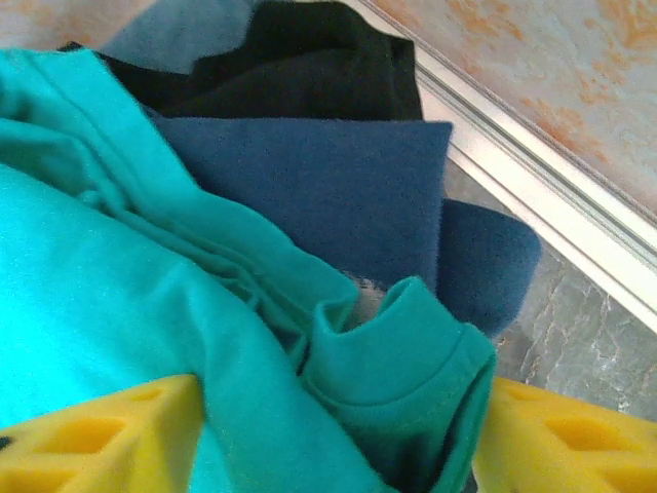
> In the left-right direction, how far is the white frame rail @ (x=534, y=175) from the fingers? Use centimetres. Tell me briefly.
Probably 11.0 centimetres right.
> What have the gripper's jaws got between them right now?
A piece of soft fabric is bunched up between the jaws.
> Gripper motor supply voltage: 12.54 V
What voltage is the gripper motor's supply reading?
12.54 V
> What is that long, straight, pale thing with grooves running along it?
It looks like a metal or plastic rail or frame strip.
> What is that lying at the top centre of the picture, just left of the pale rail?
It is a piece of black cloth, perhaps a folded garment.
